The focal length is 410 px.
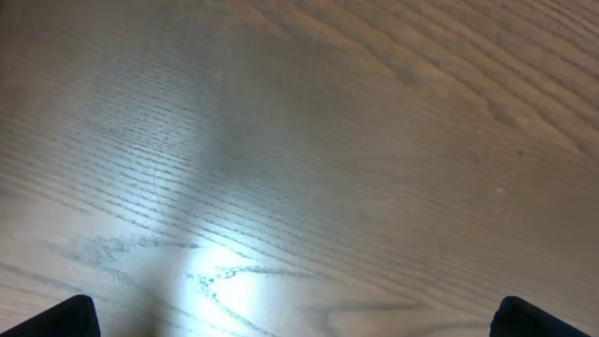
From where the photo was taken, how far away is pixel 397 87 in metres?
0.32

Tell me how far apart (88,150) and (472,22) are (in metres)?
0.30

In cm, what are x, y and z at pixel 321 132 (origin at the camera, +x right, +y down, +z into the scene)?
(1.7, -2.8, 32.4)

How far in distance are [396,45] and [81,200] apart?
0.885ft

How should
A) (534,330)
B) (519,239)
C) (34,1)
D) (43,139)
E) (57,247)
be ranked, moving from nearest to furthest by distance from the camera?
(534,330) → (34,1) → (43,139) → (57,247) → (519,239)

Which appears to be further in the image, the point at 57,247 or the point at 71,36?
the point at 57,247

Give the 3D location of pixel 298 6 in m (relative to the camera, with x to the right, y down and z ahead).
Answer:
(-0.001, -0.113, 0.291)

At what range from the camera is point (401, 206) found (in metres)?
0.35

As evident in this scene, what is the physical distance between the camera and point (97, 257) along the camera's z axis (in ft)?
1.10

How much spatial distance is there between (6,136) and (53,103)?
0.04 m

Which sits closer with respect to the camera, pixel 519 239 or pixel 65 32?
pixel 65 32

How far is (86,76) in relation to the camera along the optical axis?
29.0 centimetres

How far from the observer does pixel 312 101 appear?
315mm

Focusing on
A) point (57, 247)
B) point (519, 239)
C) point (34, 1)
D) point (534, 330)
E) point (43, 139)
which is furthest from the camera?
point (519, 239)

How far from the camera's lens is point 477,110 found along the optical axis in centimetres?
33.3

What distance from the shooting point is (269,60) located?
301 millimetres

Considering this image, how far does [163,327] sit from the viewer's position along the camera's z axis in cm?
36.7

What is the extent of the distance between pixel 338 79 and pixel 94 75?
17.6 cm

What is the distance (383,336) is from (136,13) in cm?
35.3

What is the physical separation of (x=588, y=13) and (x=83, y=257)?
0.44 m

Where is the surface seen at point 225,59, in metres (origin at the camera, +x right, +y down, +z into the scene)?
(-0.054, -0.079, 0.297)

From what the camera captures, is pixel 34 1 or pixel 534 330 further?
pixel 34 1

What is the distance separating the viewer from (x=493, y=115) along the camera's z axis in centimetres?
33.6
